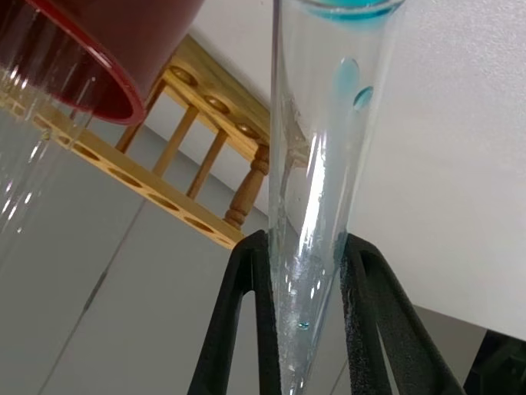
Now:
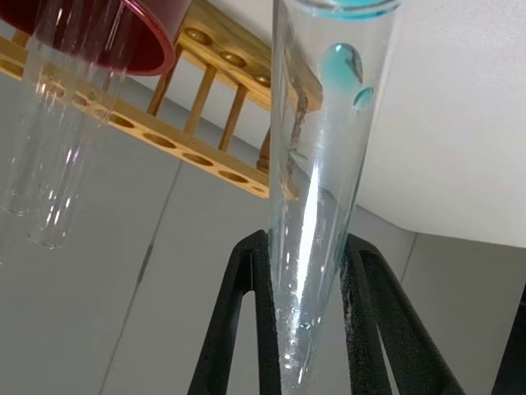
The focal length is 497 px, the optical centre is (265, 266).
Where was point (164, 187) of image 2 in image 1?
[129, 214]
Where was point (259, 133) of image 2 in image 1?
[235, 177]
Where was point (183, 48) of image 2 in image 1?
[166, 83]
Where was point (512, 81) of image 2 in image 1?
[495, 179]
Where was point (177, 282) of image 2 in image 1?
[127, 314]
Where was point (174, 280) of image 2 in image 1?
[124, 311]
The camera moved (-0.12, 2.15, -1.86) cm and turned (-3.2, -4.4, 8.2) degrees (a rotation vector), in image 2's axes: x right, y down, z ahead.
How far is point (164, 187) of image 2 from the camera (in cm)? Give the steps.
Match in image 1: (129, 214)
Lens distortion: small
With the camera's turn undone = (129, 214) rotated by (3.2, 4.4, -8.2) degrees = (161, 204)
Disparity in y = 204 - 187 = 17 px
Pixels from centre = 204 - 266 = -62 px
Depth = (focal length * move down - pixels from centre * move ahead) / disparity = (497 * 2.15 - (-62) * (-1.86)) / 17 = (1068.55 - 115.32) / 17 = 953.23 / 17 = 56.1 cm
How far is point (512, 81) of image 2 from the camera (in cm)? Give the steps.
Match in image 1: (495, 179)
Lens distortion: small
With the camera's turn undone = (495, 179) rotated by (3.2, 4.4, -8.2) degrees = (529, 110)
Disparity in y = 110 - 81 = 29 px
Pixels from centre = 110 - 266 = -156 px
Depth = (focal length * move down - pixels from centre * move ahead) / disparity = (497 * 2.15 - (-156) * (-1.86)) / 29 = (1068.55 - 290.16) / 29 = 778.39 / 29 = 26.8 cm
